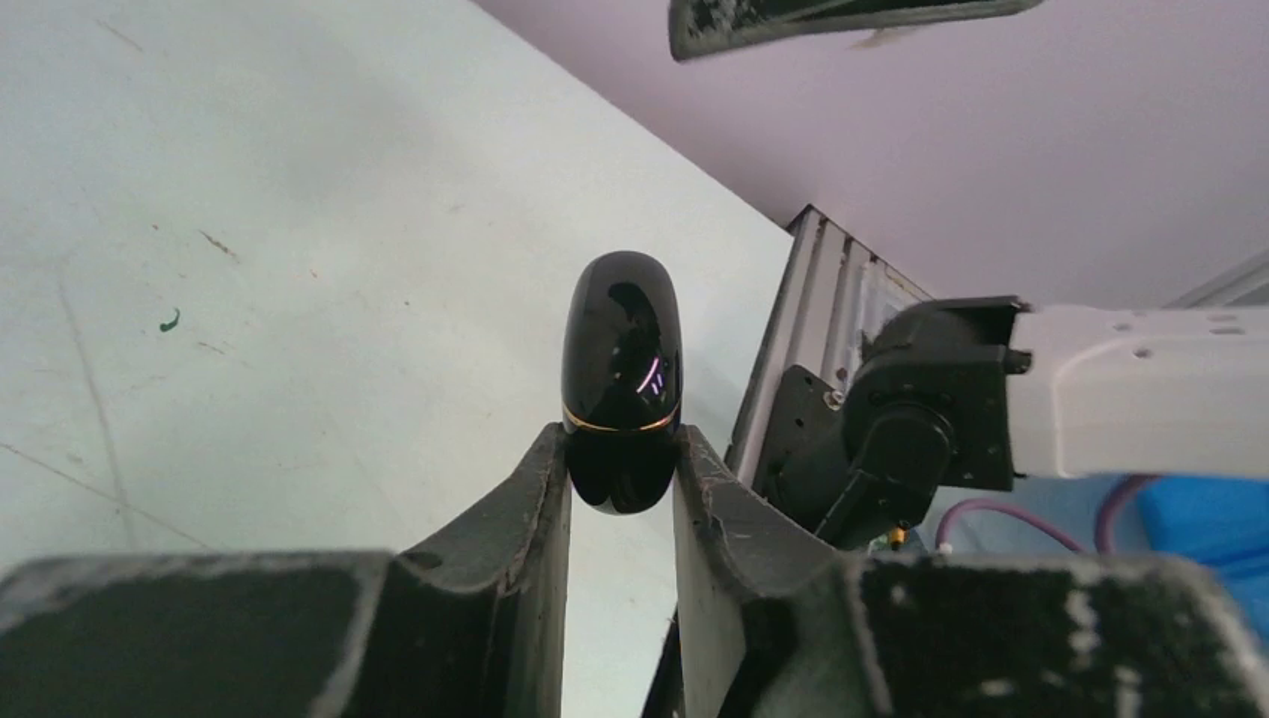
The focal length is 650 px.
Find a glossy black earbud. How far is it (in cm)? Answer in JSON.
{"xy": [623, 347], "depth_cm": 11.9}
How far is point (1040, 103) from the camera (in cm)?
48.0
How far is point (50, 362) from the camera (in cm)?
23.4
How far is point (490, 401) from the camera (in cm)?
31.7
